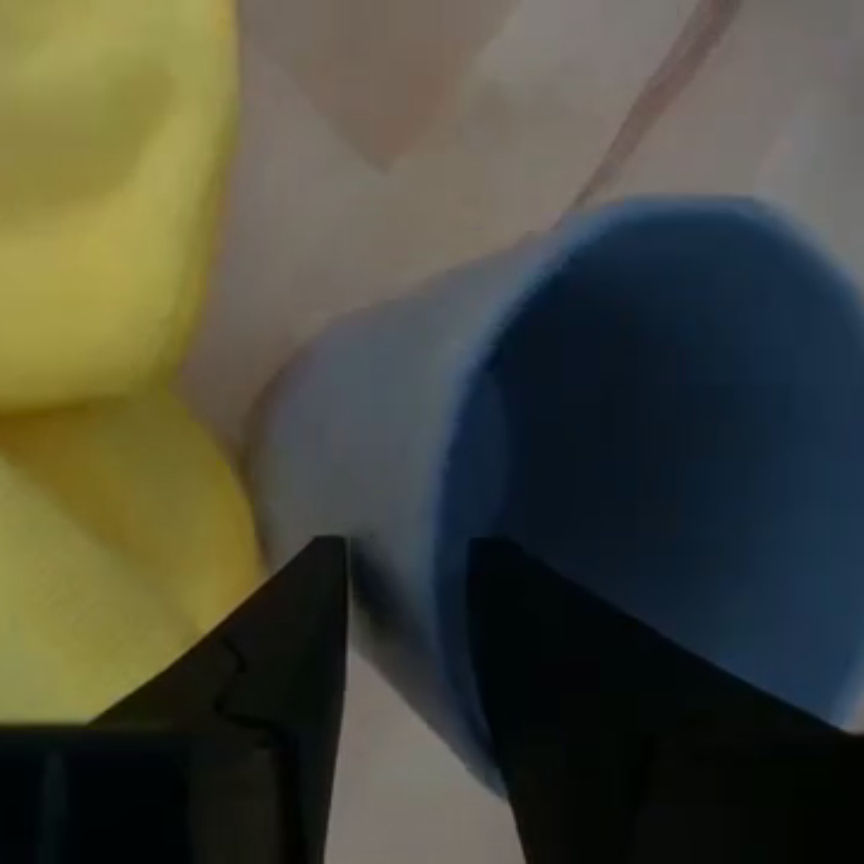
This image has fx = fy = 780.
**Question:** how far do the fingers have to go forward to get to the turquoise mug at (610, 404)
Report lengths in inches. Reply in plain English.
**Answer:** The turquoise mug at (610, 404) lies ahead of the gripper tips, along the gripper axis, by 2.0 in.

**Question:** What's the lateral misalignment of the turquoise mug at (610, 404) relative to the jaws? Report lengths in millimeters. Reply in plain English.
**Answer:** Taken left-right from the claw, the turquoise mug at (610, 404) is located 44 mm right.

